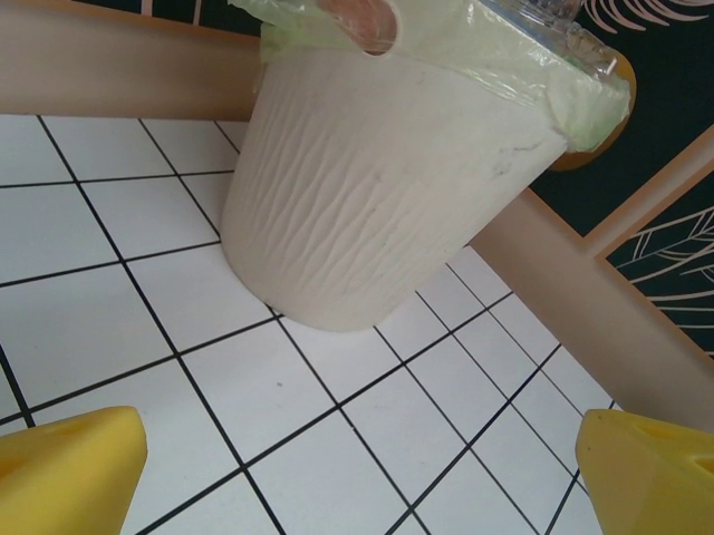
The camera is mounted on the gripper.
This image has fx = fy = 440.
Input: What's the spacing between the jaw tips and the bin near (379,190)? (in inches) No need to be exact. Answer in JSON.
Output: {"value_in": 9}
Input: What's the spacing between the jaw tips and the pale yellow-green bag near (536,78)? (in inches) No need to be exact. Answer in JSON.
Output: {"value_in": 10}
